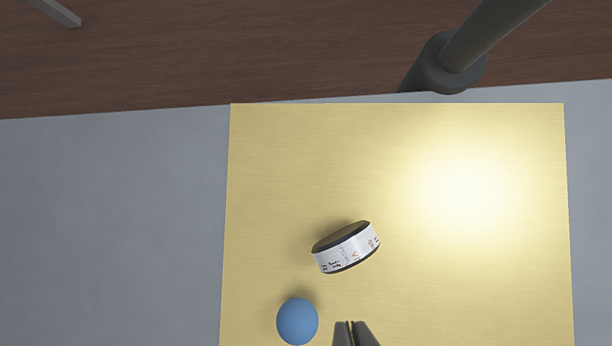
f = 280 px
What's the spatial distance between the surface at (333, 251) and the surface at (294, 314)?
Roughly 0.103 metres.
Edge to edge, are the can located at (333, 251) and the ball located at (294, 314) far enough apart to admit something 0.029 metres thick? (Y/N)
Y.
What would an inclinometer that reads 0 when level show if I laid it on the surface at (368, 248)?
Roughly 35°.
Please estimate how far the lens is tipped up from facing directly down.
Roughly 6°.
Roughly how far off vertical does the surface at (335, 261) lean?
Roughly 67°.
